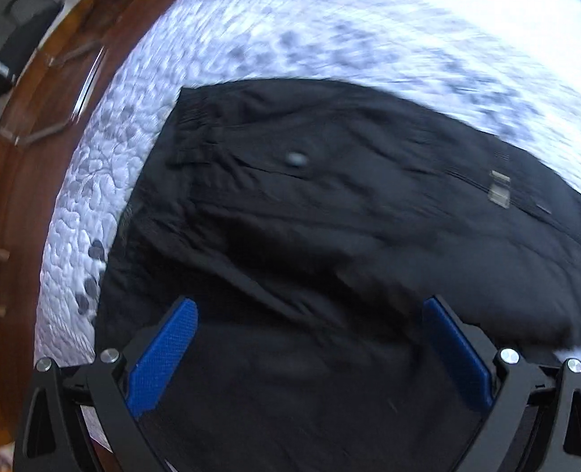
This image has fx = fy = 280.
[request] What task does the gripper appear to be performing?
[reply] It appears to be handling or arranging a dark garment laid on a pale patterned surface.
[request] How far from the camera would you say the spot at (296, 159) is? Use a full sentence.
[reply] The spot at (296, 159) appears at a camera distance of 0.217 metres.
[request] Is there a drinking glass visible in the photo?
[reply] No, there is not.
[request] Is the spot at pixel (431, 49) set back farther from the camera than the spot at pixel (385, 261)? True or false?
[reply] True
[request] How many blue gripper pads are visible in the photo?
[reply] Two blue pads.
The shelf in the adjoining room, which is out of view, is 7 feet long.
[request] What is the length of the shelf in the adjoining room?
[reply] The shelf in the adjoining room is 7 feet long.
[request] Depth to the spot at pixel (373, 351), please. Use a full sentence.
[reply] From the look of it, the spot at pixel (373, 351) is 0.195 metres from the camera.
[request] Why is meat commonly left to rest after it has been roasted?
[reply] Resting allows the juices to redistribute, so that less liquid is lost when the meat is carved.
